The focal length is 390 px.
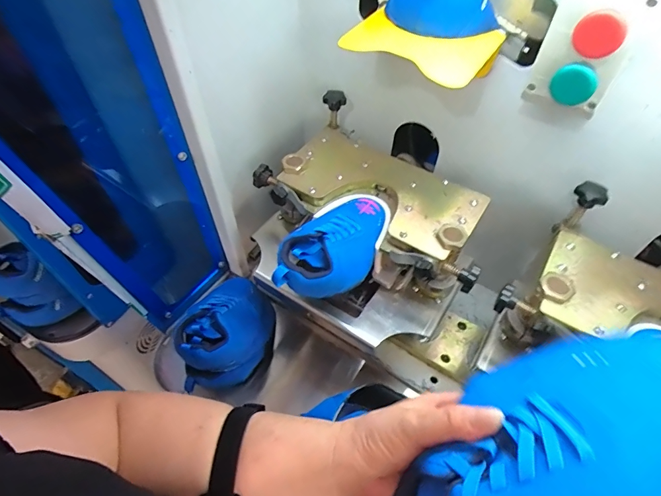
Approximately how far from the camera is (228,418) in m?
0.328

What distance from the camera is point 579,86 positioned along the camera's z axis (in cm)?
35.5

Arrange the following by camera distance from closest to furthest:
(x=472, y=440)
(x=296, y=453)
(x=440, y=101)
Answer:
(x=472, y=440) < (x=296, y=453) < (x=440, y=101)

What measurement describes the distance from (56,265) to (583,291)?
0.696 metres

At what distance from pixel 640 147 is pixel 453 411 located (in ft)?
1.311

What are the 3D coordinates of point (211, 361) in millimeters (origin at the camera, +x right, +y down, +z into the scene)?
(-165, 157, 541)

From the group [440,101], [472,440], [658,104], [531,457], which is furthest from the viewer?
[440,101]

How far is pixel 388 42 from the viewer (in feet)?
1.433

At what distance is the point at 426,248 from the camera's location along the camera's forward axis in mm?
495

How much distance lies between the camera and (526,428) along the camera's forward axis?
0.776ft

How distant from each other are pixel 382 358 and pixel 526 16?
522 mm

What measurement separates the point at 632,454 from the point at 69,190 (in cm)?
97.9

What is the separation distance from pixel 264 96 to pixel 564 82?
41.5 cm

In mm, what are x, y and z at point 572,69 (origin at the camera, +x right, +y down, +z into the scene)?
(218, -161, 353)

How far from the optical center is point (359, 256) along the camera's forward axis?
0.492 metres

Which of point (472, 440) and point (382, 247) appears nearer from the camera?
point (472, 440)

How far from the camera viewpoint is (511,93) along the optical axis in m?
0.490

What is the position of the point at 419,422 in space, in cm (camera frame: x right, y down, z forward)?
(6.1, 11.9, 26.6)

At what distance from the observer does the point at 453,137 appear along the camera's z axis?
0.579 meters

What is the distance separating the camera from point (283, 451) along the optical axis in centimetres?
29.7

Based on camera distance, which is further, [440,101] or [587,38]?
[440,101]

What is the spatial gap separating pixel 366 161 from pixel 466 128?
0.488 ft
